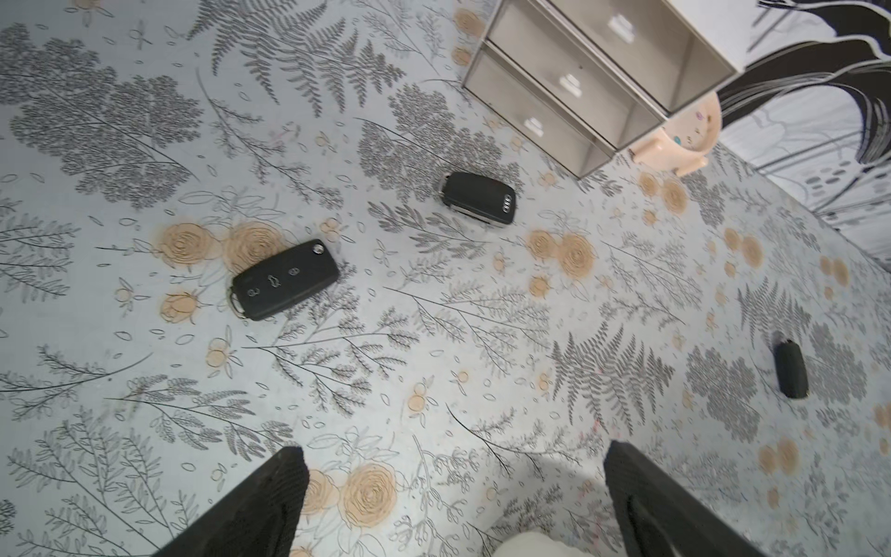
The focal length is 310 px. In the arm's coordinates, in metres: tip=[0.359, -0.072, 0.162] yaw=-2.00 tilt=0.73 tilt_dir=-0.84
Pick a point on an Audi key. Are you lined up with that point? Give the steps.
Audi key: at (480, 198)
Going straight down, the gripper lands at: (382, 389)
Gap right in the picture ≈ 0.074 m
Gap up in the picture ≈ 0.146 m
Picture right, in the arm's axes = (cos(yaw), sin(yaw)) = (cos(-2.00), sin(-2.00)) = (-0.416, -0.909)
Picture up, in the arm's axes = (-sin(yaw), cos(yaw)) = (0.909, -0.416)
Move = gap right × picture right + gap up × picture up = 0.074 × (-0.416, -0.909) + 0.146 × (0.909, -0.416) = (0.102, -0.128) m
Goal = tip + move = (0.359, -0.072) + (0.102, -0.128) = (0.461, -0.200) m
Length of the move = √(0.102² + (-0.128)²) = 0.164 m
Lined up (within 0.02 m)? 0.164 ≥ 0.02, so no
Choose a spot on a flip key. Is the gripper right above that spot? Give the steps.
Flip key: at (284, 279)
Going straight down, the gripper lands at: (382, 389)
Gap right in the picture ≈ -0.070 m
Gap up in the picture ≈ 0.072 m
Picture right, in the arm's axes = (cos(yaw), sin(yaw)) = (cos(-2.00), sin(-2.00)) = (-0.416, -0.909)
Picture up, in the arm's axes = (-sin(yaw), cos(yaw)) = (0.909, -0.416)
Move = gap right × picture right + gap up × picture up = -0.070 × (-0.416, -0.909) + 0.072 × (0.909, -0.416) = (0.095, 0.034) m
Goal = tip + move = (0.359, -0.072) + (0.095, 0.034) = (0.454, -0.038) m
Length of the move = √(0.095² + 0.034²) = 0.101 m
Lined up (within 0.02 m)? 0.101 ≥ 0.02, so no
